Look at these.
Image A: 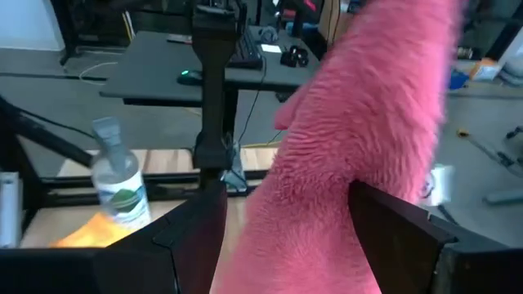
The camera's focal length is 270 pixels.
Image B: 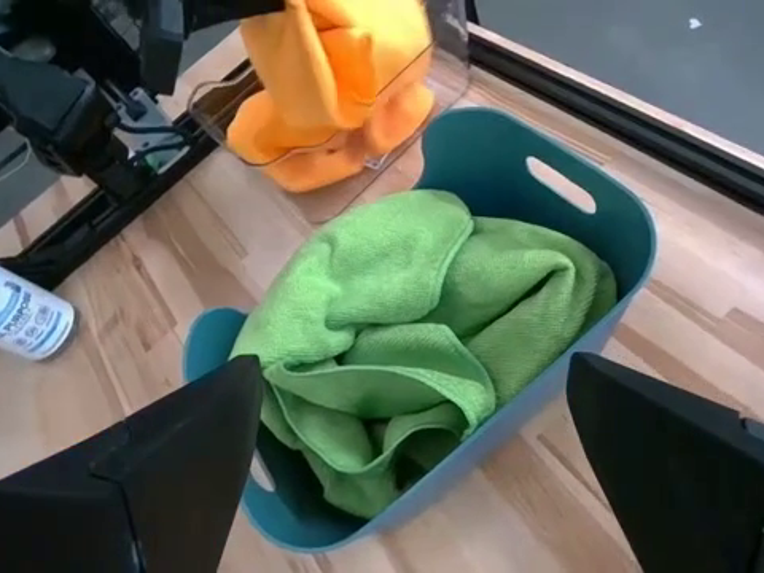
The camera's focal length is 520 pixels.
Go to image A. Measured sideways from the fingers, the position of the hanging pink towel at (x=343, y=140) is 2.2 cm right.
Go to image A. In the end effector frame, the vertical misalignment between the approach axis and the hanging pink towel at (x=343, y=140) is 1.9 cm up.
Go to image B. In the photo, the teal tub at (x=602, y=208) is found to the right of the gripper.
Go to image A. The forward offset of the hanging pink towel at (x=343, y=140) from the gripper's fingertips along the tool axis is 1.1 cm.
